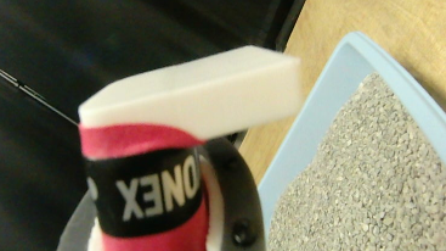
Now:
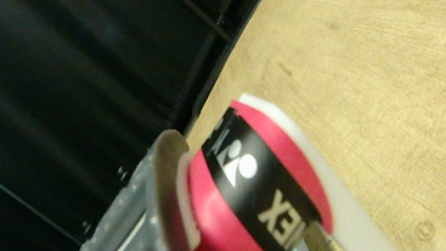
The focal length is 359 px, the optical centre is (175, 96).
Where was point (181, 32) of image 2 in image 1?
out of view
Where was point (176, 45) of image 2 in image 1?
out of view
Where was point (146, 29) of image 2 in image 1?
out of view
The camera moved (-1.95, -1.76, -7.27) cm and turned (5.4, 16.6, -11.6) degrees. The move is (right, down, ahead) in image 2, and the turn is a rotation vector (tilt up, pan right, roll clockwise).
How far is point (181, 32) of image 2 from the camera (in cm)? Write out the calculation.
Same point in image 1: out of view, so can't triangulate
Depth ≈ 61.6 cm
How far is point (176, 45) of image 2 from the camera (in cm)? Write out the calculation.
Same point in image 1: out of view, so can't triangulate
Depth ≈ 62.3 cm
